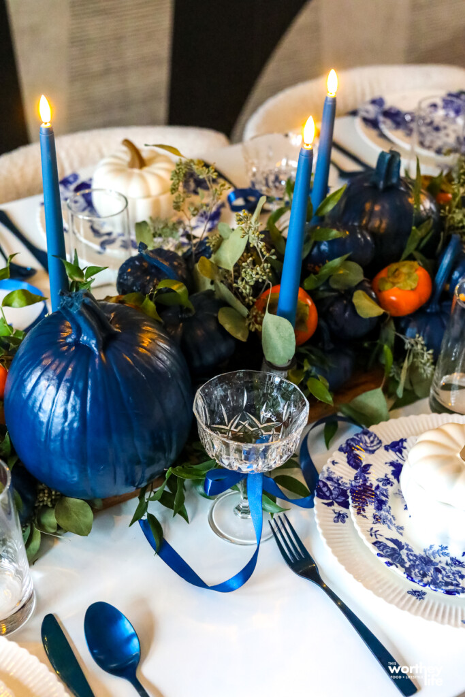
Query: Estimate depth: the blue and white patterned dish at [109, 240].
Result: 121.2 cm.
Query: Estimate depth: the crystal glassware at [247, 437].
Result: 88.8 cm.
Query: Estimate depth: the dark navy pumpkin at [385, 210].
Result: 104.5 cm.
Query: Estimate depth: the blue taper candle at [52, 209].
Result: 87.9 cm.
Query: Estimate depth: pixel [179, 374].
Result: 85.1 cm.
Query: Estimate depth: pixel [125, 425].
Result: 81.8 cm.
